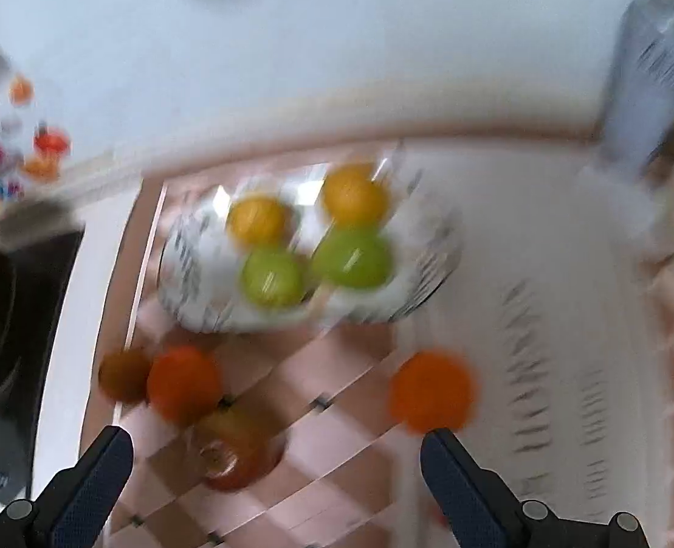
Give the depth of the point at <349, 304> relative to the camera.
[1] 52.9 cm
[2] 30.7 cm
[2] 30.7 cm
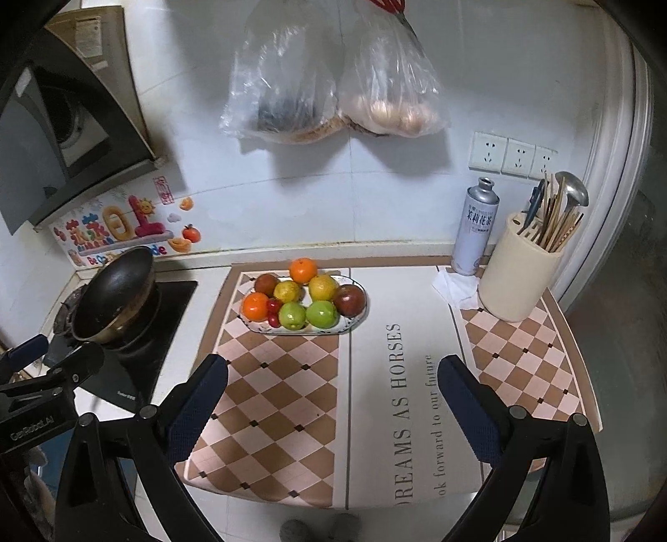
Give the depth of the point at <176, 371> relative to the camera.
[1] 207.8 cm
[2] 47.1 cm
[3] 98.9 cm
[2] 47.1 cm
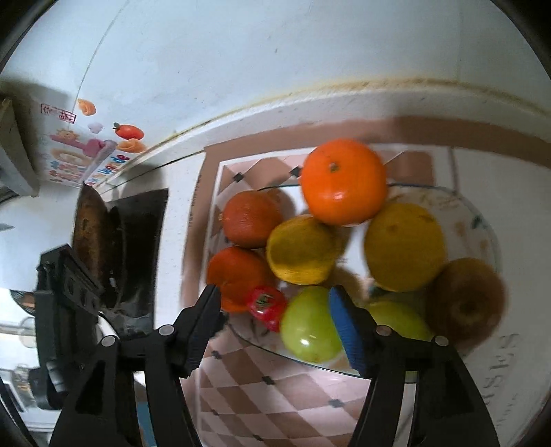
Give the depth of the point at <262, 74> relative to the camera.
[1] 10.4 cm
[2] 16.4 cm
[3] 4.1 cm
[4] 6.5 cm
[2] 16.4 cm
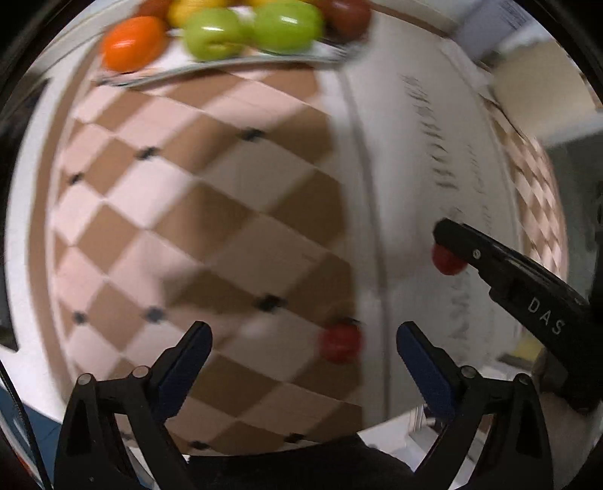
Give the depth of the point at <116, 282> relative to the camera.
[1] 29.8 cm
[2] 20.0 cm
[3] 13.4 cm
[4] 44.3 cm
[3] 13.4 cm
